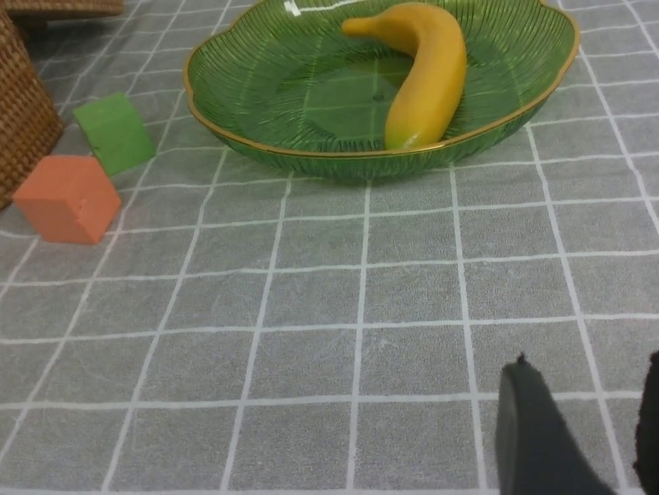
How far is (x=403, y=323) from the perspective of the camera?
284 mm

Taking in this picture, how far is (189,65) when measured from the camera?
16.25 inches

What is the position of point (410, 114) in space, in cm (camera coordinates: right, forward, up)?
(4.7, 35.9, 7.7)

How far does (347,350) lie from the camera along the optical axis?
0.28 m

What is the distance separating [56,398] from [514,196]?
0.25 metres

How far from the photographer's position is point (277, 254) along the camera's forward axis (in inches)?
13.11

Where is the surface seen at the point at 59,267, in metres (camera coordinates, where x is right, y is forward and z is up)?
(-0.151, 0.353, -0.011)

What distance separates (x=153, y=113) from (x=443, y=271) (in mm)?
270

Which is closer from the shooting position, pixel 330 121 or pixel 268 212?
pixel 268 212

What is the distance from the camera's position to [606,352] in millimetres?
256

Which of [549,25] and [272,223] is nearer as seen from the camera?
[272,223]

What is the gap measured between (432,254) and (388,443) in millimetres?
108

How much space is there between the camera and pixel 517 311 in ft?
0.92

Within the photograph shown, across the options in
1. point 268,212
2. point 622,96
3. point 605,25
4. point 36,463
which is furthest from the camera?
point 605,25

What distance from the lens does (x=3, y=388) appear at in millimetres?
294

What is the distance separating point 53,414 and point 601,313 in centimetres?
24.6

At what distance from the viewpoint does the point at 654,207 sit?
31.4cm

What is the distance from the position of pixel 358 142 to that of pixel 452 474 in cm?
22.9

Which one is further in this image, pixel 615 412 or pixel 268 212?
pixel 268 212

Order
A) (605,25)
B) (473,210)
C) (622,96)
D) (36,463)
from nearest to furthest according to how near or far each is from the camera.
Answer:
(36,463) < (473,210) < (622,96) < (605,25)

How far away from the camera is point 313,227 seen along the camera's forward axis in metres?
0.34

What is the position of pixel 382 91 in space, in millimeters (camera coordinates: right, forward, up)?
(37, 441, 110)

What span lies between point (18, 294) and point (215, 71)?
197 millimetres
